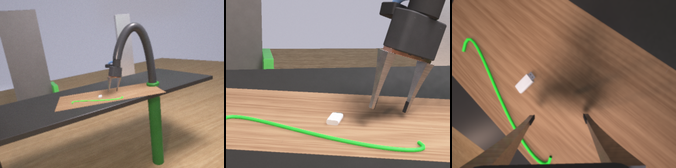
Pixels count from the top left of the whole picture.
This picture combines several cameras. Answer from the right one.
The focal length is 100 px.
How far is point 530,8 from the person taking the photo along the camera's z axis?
18.2 cm

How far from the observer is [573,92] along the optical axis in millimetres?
170

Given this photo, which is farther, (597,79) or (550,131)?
(550,131)

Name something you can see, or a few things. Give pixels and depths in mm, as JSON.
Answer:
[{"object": "plug", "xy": [525, 82], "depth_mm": 184}]

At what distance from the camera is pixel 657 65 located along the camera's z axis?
136mm

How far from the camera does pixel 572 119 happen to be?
173 millimetres

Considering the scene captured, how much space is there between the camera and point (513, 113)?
206mm

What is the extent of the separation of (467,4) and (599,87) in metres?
0.340

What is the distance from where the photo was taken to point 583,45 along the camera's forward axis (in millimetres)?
161

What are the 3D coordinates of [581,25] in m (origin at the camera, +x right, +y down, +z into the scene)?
(0.029, -0.094, 0.160)

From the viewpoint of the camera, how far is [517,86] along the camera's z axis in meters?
0.189

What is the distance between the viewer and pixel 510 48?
19.9 cm

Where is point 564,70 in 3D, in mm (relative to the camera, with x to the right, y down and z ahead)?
(2, -22, 171)

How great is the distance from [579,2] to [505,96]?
223 millimetres

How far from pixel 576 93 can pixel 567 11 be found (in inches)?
5.47

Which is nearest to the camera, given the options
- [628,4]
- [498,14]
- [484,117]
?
[628,4]

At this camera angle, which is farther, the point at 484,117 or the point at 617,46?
the point at 484,117

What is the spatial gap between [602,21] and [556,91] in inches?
5.32
